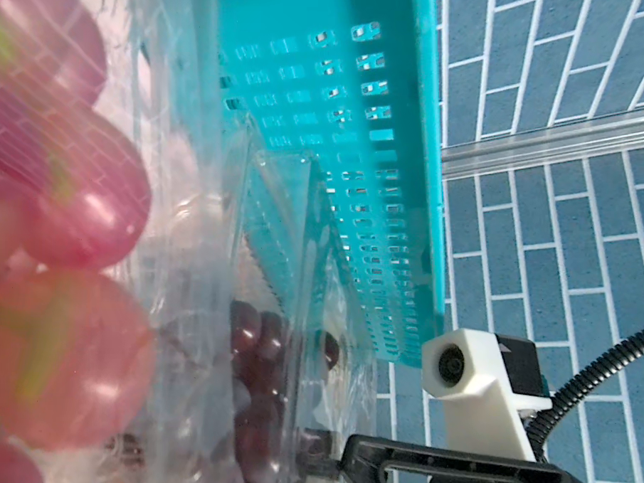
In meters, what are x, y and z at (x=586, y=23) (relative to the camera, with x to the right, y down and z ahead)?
(0.253, -0.205, 0.633)

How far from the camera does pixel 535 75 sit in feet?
2.306

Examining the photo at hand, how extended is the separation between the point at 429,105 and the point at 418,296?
0.440ft

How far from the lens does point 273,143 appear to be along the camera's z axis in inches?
8.83

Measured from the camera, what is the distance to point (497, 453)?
9.37 inches

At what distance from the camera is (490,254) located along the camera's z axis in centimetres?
77.4

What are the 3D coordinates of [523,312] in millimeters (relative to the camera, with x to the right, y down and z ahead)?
(247, 95, 732)

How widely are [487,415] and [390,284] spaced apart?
0.269ft

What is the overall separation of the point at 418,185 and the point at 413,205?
0.014 m

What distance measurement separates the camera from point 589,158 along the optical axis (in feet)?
2.638

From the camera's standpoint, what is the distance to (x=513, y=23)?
62.1cm

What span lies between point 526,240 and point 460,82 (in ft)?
0.736

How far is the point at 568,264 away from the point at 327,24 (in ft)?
2.155

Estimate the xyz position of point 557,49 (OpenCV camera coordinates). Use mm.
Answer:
(240, -193, 665)

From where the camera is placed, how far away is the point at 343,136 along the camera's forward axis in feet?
0.692

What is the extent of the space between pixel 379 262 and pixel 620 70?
1.815 ft

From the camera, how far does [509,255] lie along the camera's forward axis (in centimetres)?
76.7

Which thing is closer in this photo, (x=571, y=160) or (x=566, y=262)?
(x=566, y=262)

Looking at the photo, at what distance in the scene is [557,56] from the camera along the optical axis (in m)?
0.674

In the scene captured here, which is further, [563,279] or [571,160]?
[571,160]
